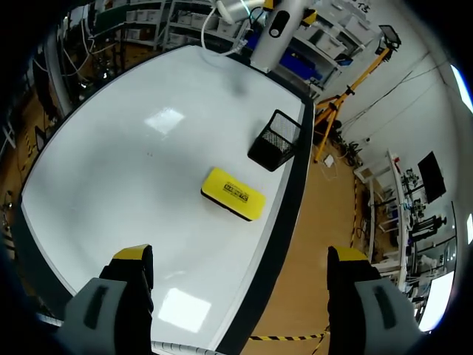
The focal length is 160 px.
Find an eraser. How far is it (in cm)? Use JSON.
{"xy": [233, 193], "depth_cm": 26.4}
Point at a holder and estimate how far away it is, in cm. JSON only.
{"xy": [275, 140], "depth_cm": 26.8}
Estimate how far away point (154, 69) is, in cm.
35.0
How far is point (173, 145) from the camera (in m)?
0.28
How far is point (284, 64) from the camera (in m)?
1.33
